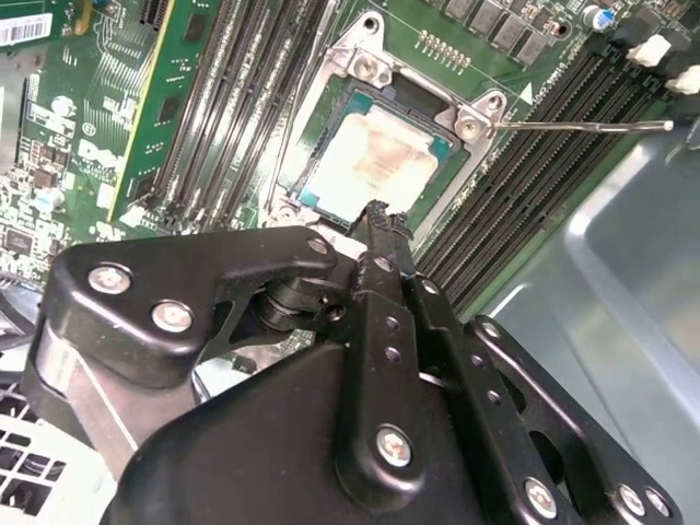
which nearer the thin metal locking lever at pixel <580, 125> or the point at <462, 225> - The thin metal locking lever at pixel <580, 125>.
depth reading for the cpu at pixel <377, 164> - 17.6 cm.
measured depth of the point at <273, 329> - 10.9 cm.
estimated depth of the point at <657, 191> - 16.7 cm.
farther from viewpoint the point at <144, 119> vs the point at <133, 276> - The point at <144, 119>.
